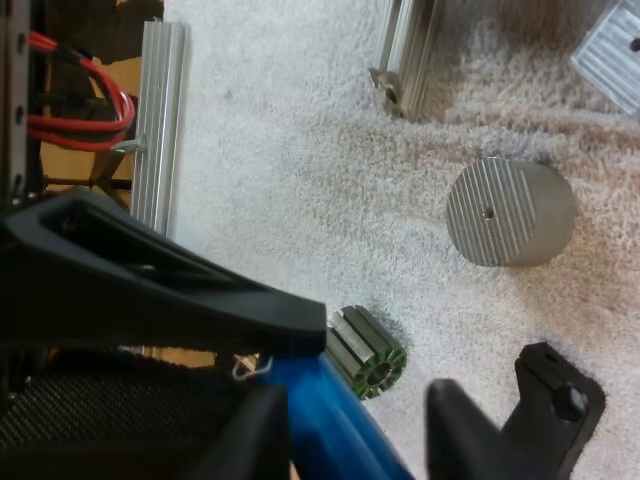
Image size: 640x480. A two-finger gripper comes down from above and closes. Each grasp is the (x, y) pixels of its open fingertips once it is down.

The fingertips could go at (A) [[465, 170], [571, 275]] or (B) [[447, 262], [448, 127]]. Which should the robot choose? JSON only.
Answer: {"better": "A", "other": "misses"}

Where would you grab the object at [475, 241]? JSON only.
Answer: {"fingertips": [[514, 287], [520, 136]]}

